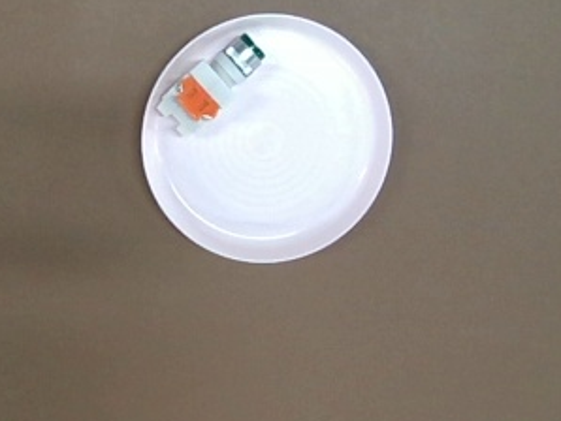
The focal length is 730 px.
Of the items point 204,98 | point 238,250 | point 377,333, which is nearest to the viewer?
point 204,98

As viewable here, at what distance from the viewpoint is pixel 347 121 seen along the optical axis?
0.56 meters

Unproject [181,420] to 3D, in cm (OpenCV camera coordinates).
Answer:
(-8.4, 17.8, 60.8)

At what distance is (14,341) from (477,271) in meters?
0.38

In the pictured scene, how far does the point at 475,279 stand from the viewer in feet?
1.99

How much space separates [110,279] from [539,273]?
340mm

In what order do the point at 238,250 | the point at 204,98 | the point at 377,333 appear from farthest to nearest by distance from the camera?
1. the point at 377,333
2. the point at 238,250
3. the point at 204,98

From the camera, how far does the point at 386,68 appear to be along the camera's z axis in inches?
22.20

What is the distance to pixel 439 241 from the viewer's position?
59.7 centimetres

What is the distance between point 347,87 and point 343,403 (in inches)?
10.21

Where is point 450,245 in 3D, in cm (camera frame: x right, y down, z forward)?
(13.1, 2.8, 59.8)

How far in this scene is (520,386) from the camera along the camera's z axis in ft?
2.07

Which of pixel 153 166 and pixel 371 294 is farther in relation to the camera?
pixel 371 294

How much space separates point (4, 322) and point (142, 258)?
0.13 m

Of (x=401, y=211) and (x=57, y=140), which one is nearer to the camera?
(x=57, y=140)

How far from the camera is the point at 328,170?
57.1 centimetres

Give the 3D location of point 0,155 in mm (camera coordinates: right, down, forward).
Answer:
(-217, -44, 544)

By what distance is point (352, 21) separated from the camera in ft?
1.81

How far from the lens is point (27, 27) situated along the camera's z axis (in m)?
0.53

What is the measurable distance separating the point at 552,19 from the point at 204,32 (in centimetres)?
25.3

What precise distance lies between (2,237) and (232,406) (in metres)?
0.24

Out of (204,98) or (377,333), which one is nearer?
(204,98)

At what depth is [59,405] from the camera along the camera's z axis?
0.59 m
